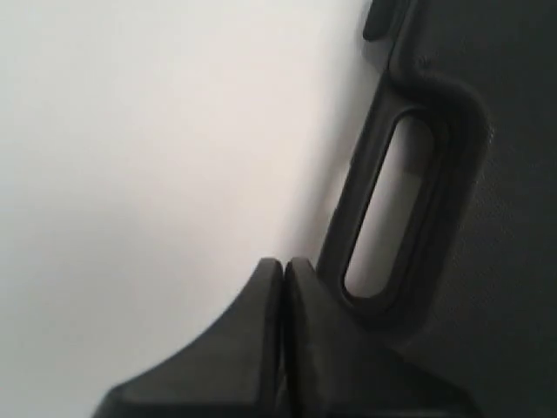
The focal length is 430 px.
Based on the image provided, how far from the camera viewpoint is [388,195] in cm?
24.1

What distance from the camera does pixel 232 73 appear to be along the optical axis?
0.245 meters

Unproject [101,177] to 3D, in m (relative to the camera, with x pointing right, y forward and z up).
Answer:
(-0.099, 0.243, 0.008)

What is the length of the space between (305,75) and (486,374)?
17.0cm

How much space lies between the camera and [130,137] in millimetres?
243

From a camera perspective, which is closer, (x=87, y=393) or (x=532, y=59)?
(x=532, y=59)

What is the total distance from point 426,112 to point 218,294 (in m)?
0.144

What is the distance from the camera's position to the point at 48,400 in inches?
9.56

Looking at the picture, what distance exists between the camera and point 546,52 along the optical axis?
0.178 meters

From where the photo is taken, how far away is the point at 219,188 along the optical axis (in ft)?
0.791

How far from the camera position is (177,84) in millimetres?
243

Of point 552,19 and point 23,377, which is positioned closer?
point 552,19

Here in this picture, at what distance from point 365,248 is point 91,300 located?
156 mm

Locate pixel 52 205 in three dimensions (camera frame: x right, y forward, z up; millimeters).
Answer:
(-127, 244, -7)

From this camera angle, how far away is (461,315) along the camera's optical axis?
0.594ft

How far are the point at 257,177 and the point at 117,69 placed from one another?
0.328 feet

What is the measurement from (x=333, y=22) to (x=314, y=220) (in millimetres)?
111

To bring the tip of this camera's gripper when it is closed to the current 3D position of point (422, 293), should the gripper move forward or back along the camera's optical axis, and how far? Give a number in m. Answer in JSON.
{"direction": "forward", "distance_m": 0.063}

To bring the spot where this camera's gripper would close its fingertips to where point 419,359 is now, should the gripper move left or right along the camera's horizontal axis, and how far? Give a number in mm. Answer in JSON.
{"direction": "right", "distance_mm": 58}

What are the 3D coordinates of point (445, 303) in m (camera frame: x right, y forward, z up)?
(0.071, 0.182, -0.047)

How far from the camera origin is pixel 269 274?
104mm

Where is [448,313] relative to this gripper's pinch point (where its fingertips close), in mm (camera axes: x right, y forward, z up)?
(70, 62, -18)

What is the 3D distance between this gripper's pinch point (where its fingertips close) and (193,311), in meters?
0.134

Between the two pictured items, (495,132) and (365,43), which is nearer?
(495,132)

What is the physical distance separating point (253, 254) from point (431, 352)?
0.102 metres
